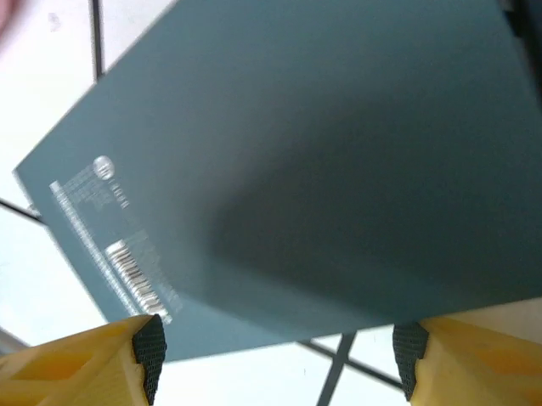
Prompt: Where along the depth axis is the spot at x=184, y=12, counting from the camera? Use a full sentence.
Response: The z-distance from the camera to the spot at x=184, y=12 is 79 millimetres.

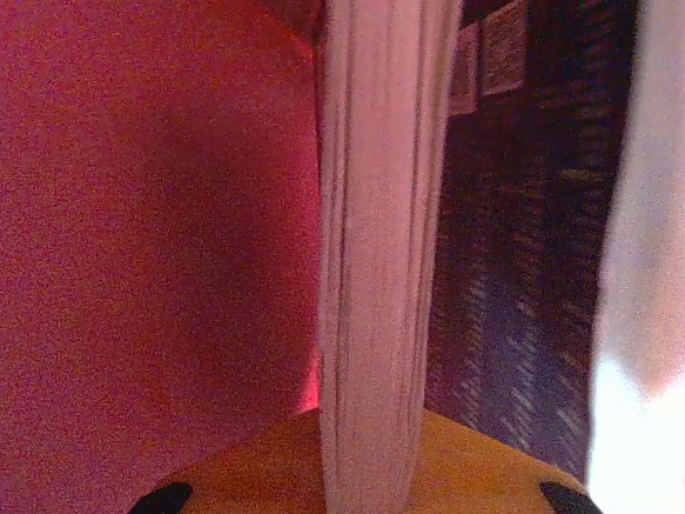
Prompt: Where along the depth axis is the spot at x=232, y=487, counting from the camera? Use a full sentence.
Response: The z-distance from the camera to the spot at x=232, y=487 is 62 millimetres.

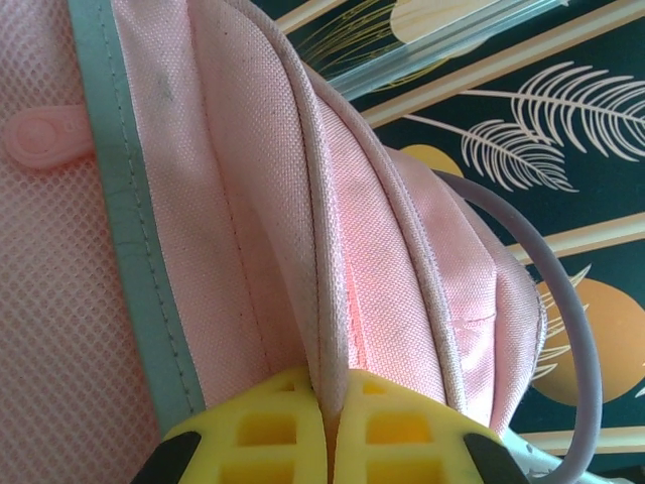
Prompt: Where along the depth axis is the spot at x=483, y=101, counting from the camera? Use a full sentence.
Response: The z-distance from the camera to the spot at x=483, y=101 is 756 millimetres.

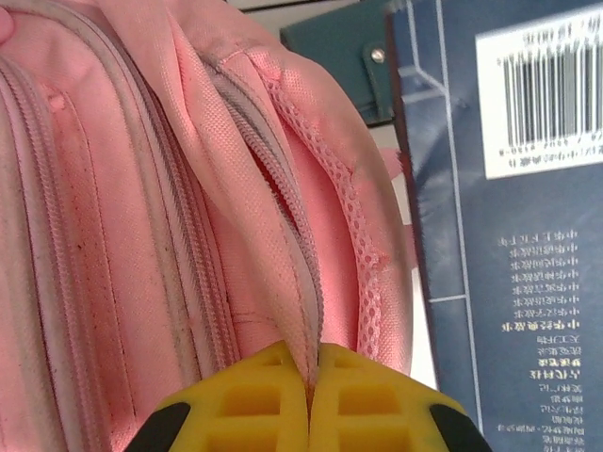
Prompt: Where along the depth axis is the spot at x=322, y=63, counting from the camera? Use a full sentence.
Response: The z-distance from the camera to the spot at x=322, y=63 is 249 millimetres.

